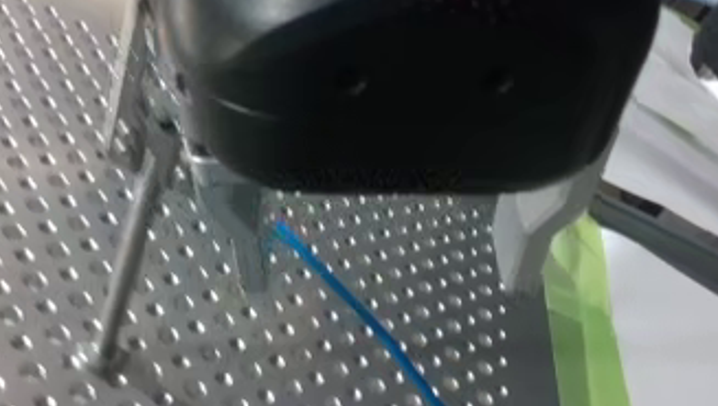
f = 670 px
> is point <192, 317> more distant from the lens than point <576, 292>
nope
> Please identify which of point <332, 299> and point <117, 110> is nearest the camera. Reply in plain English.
Point <117, 110> is in front.
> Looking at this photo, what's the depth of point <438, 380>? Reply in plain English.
Roughly 13.3 inches from the viewpoint.
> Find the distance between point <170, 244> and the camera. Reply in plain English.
That's 12.9 inches.
